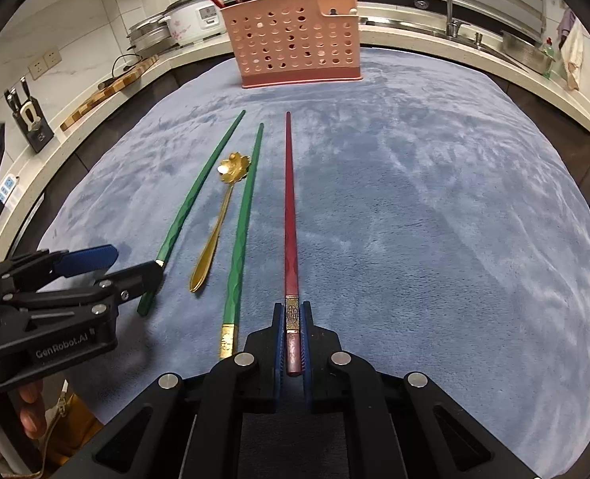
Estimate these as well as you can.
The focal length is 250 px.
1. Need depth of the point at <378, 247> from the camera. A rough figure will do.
About 5 inches.
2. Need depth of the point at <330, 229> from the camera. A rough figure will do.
About 6 inches.
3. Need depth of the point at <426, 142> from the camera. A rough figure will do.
About 7 inches.
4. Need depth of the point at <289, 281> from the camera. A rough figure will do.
About 5 inches.
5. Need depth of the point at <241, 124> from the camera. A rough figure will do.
About 10 inches.
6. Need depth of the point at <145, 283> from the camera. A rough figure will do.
About 5 inches.
